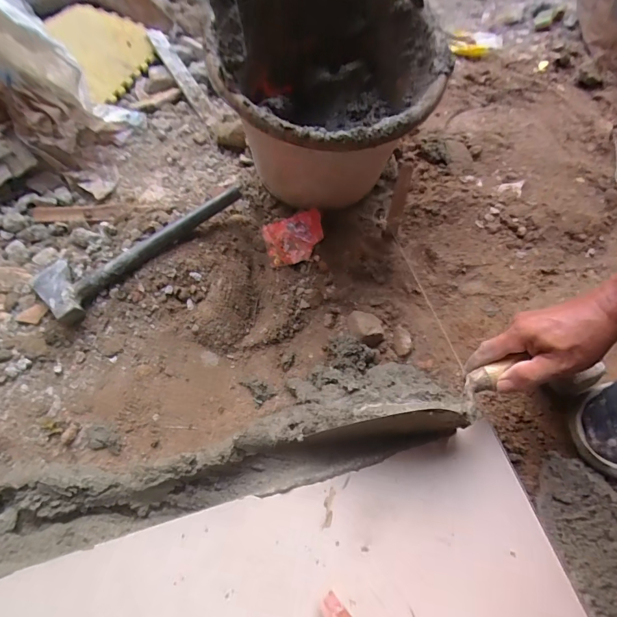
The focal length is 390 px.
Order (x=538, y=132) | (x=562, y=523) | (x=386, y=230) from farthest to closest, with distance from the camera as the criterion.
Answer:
(x=538, y=132) > (x=386, y=230) > (x=562, y=523)

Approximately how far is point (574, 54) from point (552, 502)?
83.6cm

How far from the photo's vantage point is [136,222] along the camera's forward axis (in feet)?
1.802

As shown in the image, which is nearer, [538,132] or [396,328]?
[396,328]

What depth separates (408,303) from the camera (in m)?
0.526

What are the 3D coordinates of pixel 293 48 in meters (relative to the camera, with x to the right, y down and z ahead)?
(-0.020, -0.353, 0.534)

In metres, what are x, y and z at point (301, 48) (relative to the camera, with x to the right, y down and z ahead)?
(-0.010, -0.355, 0.536)

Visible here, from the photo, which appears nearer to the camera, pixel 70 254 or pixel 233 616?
pixel 233 616

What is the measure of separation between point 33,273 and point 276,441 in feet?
1.301

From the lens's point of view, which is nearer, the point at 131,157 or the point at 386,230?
the point at 386,230

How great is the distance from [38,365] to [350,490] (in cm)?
38.1

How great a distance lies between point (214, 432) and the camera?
449 mm

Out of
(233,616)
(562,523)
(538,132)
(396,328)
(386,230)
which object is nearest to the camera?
(233,616)

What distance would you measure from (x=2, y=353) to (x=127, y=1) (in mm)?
856

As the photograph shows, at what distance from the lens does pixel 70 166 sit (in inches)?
23.88

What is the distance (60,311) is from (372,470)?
15.47 inches

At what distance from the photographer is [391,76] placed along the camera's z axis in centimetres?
52.8

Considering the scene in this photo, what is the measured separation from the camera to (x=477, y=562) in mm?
354

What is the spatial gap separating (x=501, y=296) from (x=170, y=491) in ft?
1.521

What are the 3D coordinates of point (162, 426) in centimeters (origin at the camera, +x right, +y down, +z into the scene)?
(-16.7, 13.4, 44.8)

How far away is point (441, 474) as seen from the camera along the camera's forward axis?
0.387 m

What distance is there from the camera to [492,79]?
0.702m

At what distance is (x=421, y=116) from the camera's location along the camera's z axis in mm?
403
